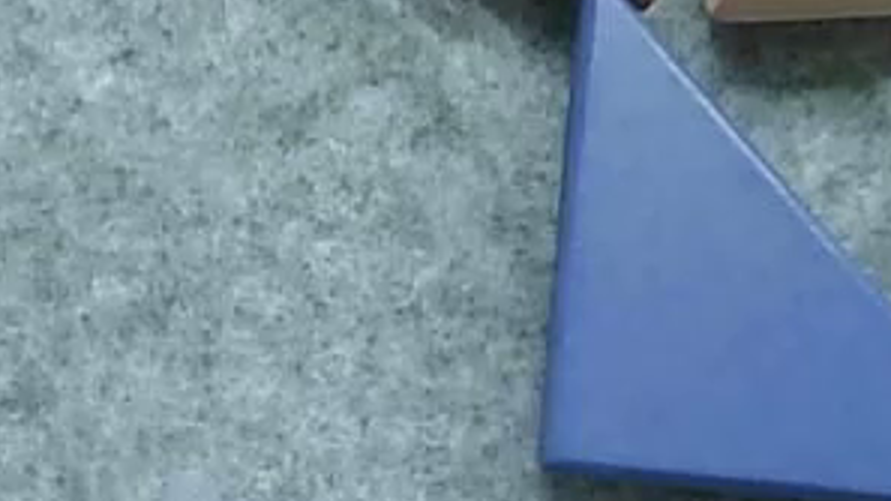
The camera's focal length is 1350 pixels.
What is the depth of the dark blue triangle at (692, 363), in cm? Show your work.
Actual span ≈ 3.1 cm
Endpoints: (573, 469), (832, 241)
Span in the image = √((832 - 573)² + (469 - 241)²) = 345 px
Distance from the camera = focal length × actual span / span in the image = 1350 × 3.1 / 345 = 12.1 cm
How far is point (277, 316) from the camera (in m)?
0.14
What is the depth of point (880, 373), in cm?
12.1
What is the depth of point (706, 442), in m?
0.12
